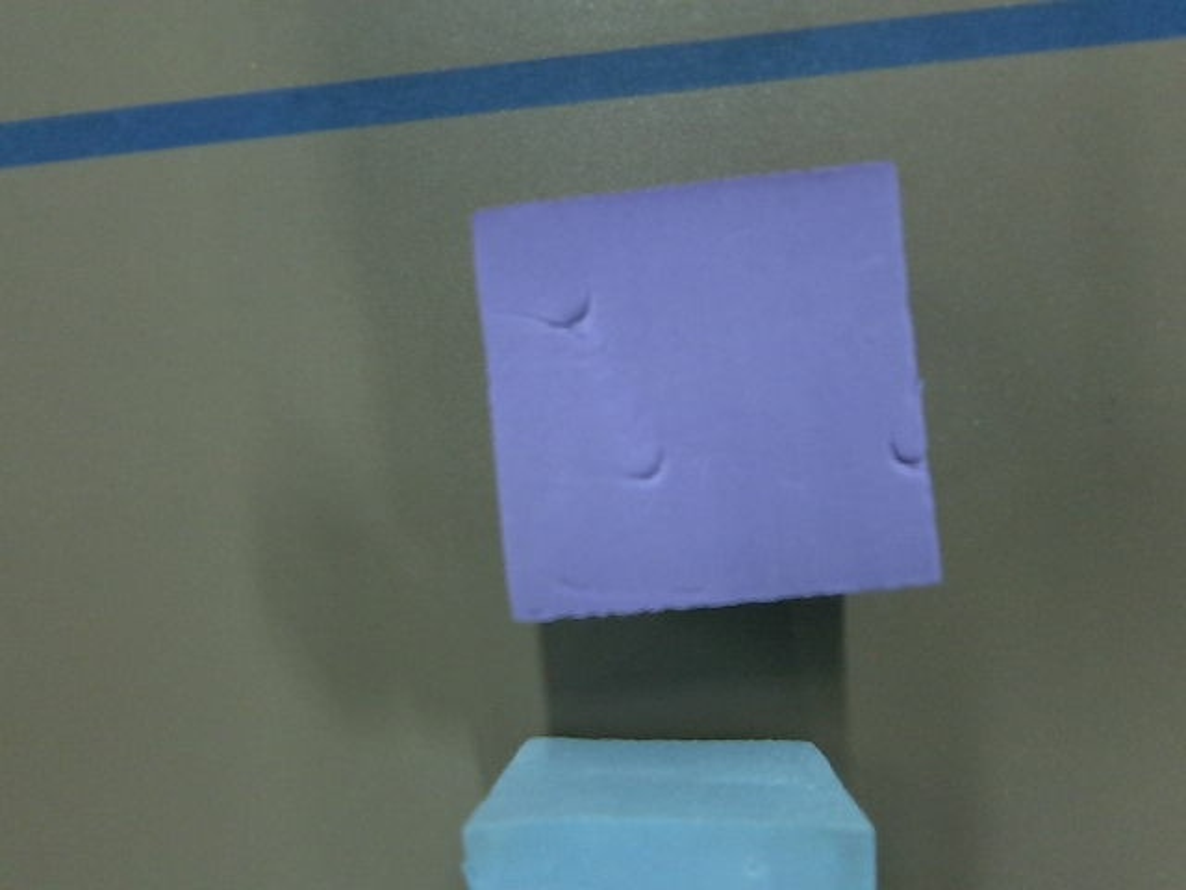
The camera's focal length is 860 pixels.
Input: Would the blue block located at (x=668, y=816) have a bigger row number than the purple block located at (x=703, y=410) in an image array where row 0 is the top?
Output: yes
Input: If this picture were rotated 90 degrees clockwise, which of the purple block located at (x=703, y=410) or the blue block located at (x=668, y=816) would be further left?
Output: the blue block
